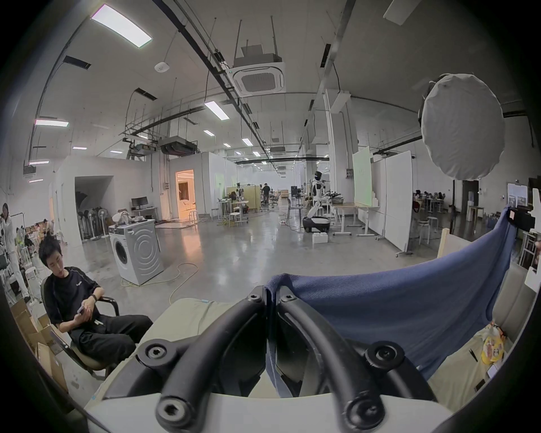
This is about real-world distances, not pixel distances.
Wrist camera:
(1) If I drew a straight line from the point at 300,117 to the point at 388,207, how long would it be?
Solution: 5665 millimetres.
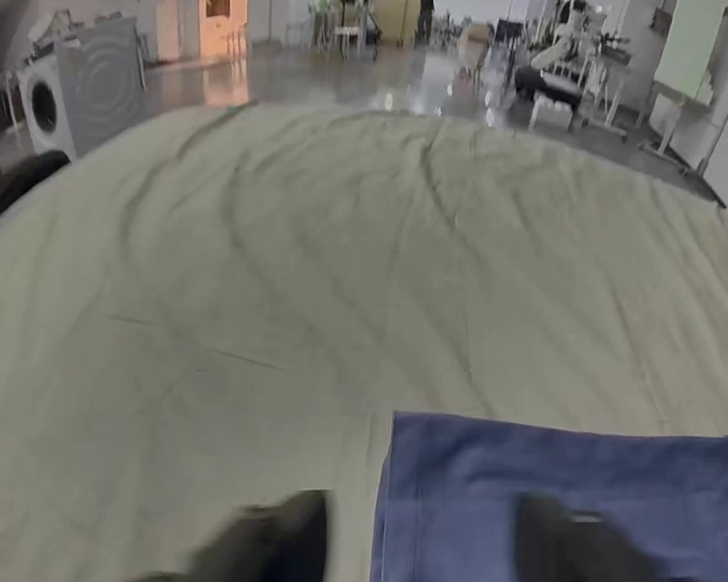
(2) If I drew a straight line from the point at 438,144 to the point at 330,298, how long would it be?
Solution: 402 millimetres.
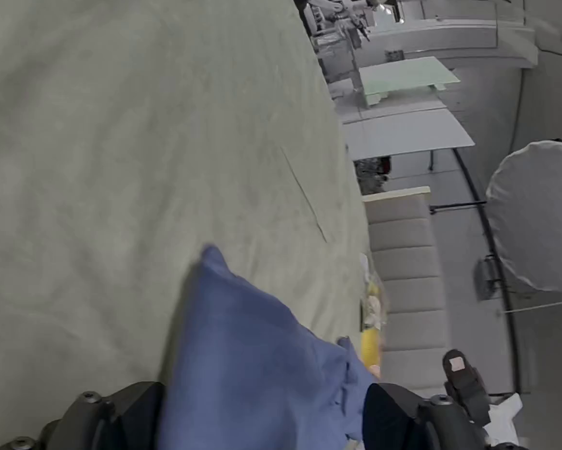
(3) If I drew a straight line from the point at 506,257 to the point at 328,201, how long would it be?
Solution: 1579 millimetres.
